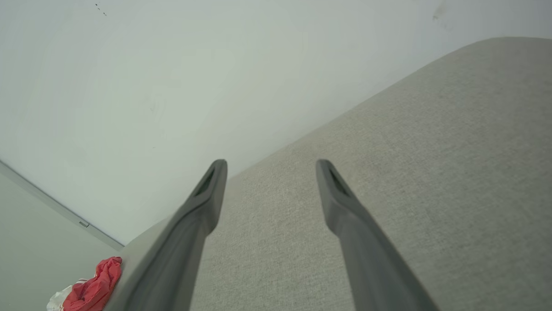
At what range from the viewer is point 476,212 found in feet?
0.608

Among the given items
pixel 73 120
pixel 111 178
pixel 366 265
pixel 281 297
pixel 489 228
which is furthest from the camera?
pixel 111 178

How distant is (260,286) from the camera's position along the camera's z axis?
25.3 cm

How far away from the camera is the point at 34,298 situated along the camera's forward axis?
0.677 m

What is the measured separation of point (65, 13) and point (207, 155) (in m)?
0.530

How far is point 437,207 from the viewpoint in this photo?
207 mm

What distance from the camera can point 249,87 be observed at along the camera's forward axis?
0.612 metres

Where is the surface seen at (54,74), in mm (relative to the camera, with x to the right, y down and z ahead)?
(-657, -240, 612)

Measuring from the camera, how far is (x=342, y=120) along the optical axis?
1.440 ft

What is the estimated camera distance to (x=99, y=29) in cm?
55.0

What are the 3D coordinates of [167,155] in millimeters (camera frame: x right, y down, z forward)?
(-365, -1, 736)

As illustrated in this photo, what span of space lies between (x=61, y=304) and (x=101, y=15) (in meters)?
0.678

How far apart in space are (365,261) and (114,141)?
34.01 inches

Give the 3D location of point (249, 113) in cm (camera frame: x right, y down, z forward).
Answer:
(-7.6, -12.4, 64.9)

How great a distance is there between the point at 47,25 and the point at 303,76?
707 mm

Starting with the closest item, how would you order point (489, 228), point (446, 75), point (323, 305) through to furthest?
point (489, 228) < point (323, 305) < point (446, 75)

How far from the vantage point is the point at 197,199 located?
84 millimetres

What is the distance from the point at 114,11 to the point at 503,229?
802 mm

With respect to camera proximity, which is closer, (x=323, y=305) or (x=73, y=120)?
(x=323, y=305)

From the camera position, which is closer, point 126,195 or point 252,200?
point 252,200

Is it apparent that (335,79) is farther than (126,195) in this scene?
No

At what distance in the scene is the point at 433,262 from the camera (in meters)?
0.177

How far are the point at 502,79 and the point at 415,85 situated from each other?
0.388 ft
